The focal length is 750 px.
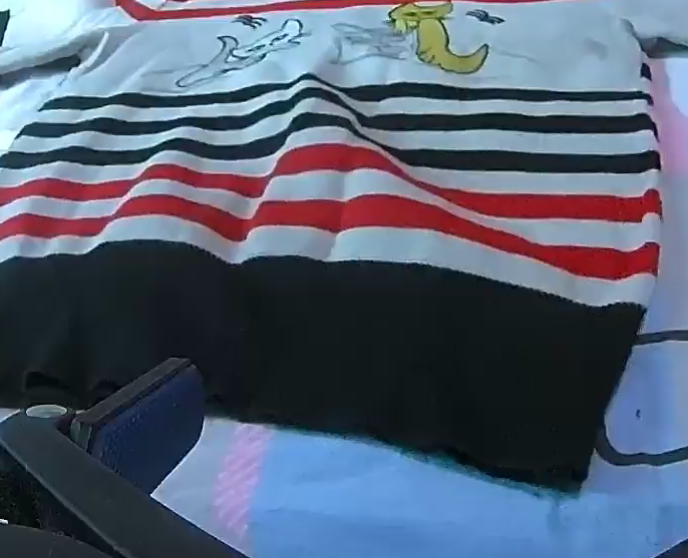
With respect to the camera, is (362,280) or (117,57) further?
(117,57)

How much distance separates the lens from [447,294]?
0.997 ft

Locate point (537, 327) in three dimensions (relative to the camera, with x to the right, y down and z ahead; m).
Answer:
(0.074, 0.019, 0.285)

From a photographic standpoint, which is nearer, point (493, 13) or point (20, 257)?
point (20, 257)

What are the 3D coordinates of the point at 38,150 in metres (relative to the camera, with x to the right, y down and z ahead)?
(-0.197, -0.076, 0.448)

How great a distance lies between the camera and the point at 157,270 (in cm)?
34.6

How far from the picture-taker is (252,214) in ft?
1.22

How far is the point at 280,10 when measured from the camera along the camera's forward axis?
1.795ft

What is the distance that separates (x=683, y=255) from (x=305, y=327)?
0.17m

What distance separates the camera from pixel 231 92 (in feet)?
1.53

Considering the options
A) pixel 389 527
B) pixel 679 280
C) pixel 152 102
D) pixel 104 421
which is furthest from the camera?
pixel 152 102

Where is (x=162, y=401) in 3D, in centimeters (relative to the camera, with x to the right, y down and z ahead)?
(-2.9, 2.0, 11.6)

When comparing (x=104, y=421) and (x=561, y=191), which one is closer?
(x=104, y=421)

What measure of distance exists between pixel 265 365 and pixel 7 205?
0.21 m

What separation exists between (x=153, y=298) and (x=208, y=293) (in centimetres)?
2.6

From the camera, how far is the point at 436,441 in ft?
0.85

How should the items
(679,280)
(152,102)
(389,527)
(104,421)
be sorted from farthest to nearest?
(152,102) > (679,280) > (389,527) > (104,421)

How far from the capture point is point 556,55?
43.0 cm

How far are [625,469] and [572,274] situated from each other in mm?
94

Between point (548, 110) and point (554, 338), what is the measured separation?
16.4 cm

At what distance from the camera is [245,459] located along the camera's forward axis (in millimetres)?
274

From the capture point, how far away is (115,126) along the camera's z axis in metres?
0.46

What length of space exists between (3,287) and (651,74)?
385mm
